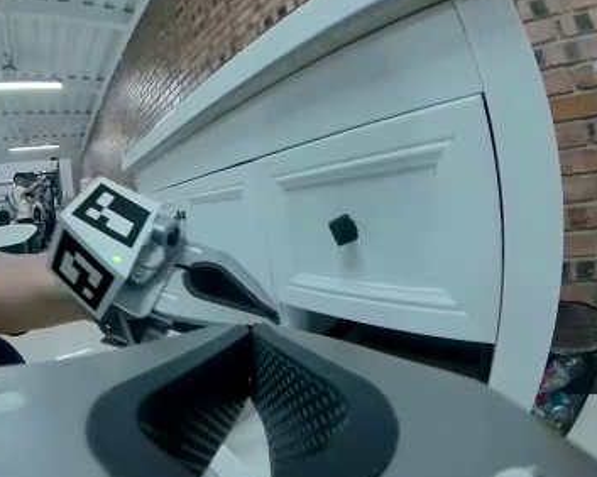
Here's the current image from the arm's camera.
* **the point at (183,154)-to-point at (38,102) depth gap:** 188.2 centimeters
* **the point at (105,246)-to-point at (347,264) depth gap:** 16.5 centimeters
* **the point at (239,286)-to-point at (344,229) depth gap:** 5.7 centimeters
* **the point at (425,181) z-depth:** 23.0 centimeters
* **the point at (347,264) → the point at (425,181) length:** 12.9 centimeters
